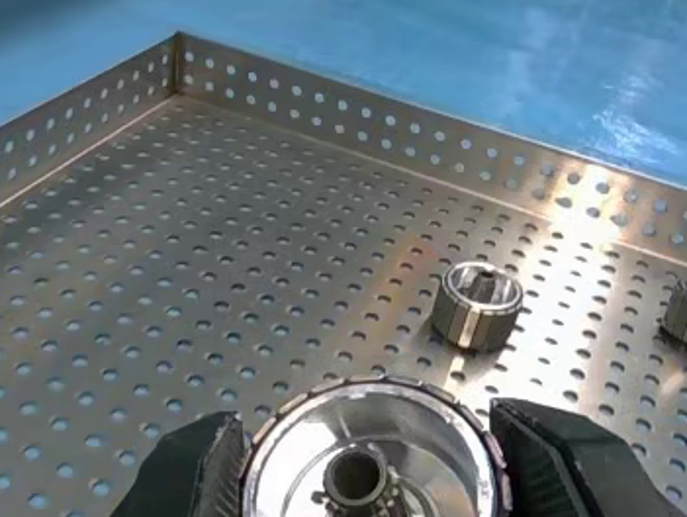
Query: Which has the larger depth value, pixel 100,245 or pixel 214,422?
Result: pixel 100,245
Query: Pixel 79,398 or pixel 368,212: which one is farther away from the camera?
Result: pixel 368,212
Query: Pixel 368,212 to pixel 100,245, how far? Give it in inches. Number only.
Result: 5.2
Query: Between pixel 134,282 and pixel 63,134, which is at greater depth?
Result: pixel 63,134
Query: Give me the depth of pixel 298,506. Give it in inches. Number only.
Result: 3.6
